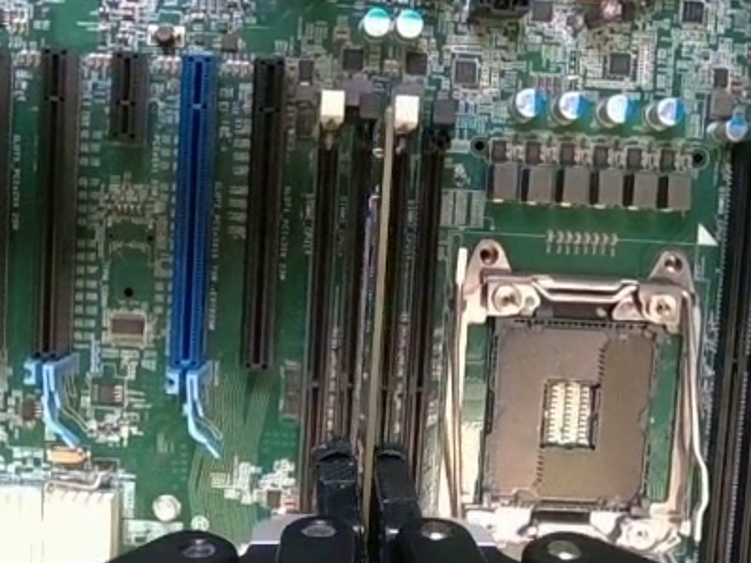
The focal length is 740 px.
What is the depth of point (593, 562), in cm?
10.0
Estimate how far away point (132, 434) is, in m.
0.226
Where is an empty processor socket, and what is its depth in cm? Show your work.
Location: (565, 405)
Endpoints: (560, 505), (578, 325)
Apparent span = √((578 - 560)² + (505 - 325)²) = 181 px
Real span ≈ 5.5 cm
Distance from the camera = focal length · real span / apparent span = 740 · 5.5 / 181 = 22.5 cm
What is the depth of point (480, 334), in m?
0.223
